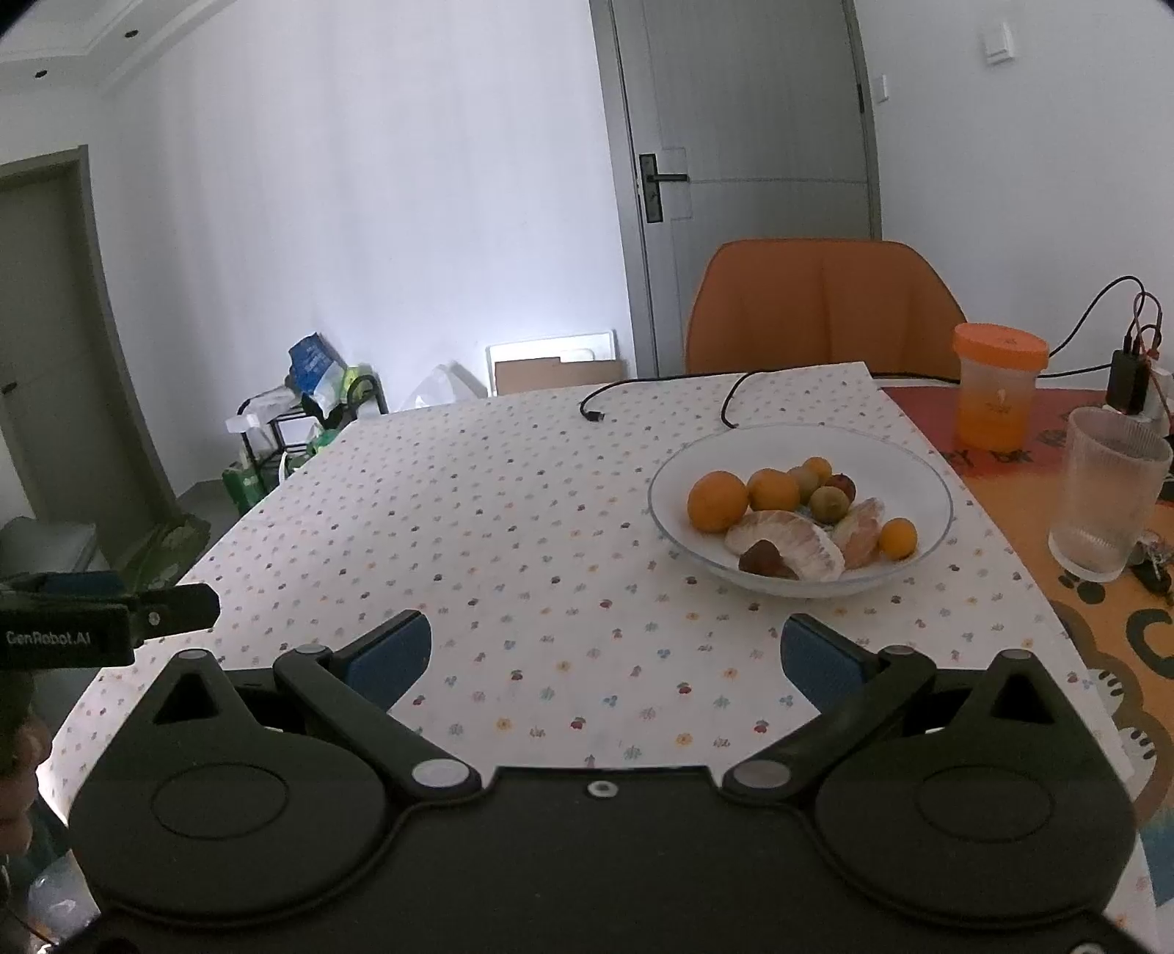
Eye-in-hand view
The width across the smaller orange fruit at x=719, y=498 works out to 1.6 inches.
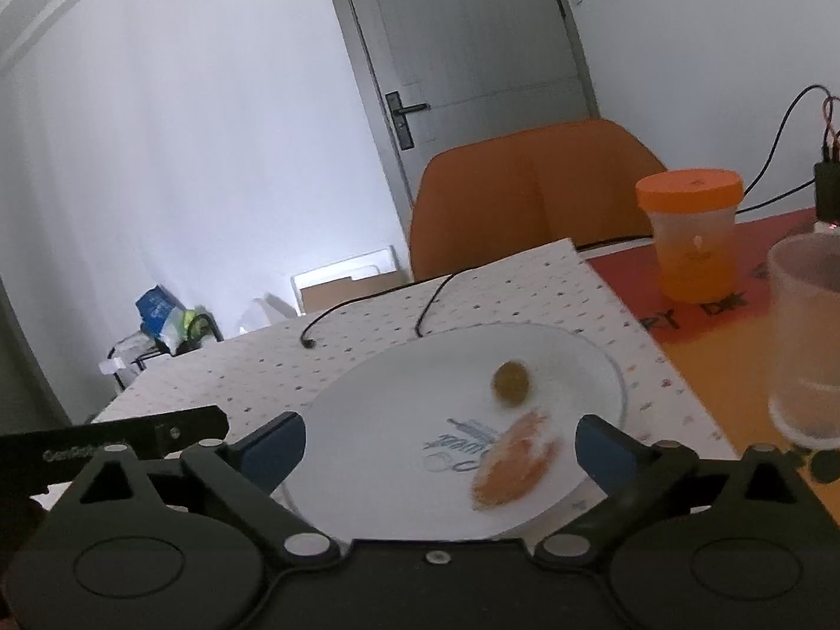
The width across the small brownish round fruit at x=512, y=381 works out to 1.0 inches.
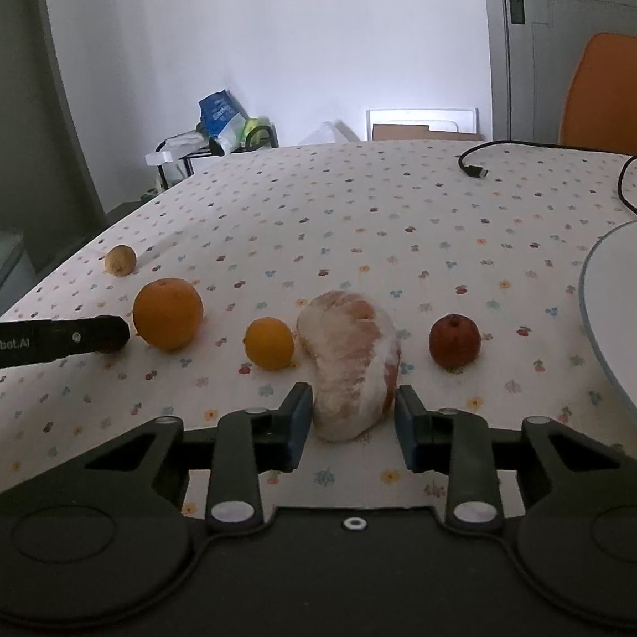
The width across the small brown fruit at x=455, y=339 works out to 0.9 inches.
